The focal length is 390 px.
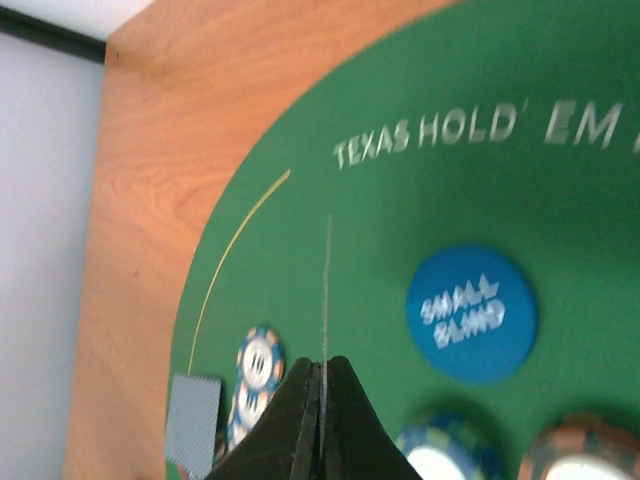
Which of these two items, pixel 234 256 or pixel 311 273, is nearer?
pixel 311 273

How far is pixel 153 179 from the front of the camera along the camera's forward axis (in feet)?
1.26

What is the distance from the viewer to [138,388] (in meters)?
0.39

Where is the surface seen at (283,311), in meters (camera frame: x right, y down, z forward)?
(-0.021, 0.041, 0.221)

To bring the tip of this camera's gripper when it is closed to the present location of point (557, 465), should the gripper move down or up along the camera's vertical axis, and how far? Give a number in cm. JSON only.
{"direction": "down", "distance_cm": 3.0}

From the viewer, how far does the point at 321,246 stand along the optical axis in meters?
0.20

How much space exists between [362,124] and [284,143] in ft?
0.20

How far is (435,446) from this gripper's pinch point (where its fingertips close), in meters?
0.07

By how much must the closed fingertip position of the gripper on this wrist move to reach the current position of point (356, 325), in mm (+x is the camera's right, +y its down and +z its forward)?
(16, 6, 86)

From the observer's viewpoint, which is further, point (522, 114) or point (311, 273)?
point (311, 273)

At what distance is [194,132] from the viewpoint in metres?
0.32

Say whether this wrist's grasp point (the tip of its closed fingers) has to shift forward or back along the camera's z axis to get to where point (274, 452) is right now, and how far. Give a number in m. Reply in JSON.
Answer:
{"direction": "back", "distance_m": 0.043}

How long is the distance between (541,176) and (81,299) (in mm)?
639

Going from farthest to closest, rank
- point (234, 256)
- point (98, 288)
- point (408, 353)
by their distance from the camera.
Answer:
point (98, 288)
point (234, 256)
point (408, 353)

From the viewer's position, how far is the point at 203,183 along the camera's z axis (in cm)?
30.5

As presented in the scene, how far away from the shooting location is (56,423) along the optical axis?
0.63 meters

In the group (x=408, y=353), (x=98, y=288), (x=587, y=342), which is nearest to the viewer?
(x=587, y=342)

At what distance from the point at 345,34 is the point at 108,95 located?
0.45m

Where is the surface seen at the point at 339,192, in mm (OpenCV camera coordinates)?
(9, -23, 193)

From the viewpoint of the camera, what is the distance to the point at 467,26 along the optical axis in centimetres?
14.6

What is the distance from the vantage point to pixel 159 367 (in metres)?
0.35

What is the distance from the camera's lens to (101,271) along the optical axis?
509 millimetres

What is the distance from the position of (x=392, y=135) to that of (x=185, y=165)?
216 millimetres

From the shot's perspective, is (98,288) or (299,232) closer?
(299,232)

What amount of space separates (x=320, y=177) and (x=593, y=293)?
0.13m

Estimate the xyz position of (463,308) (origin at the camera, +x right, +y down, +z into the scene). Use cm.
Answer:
(5.0, 2.4, 13.7)
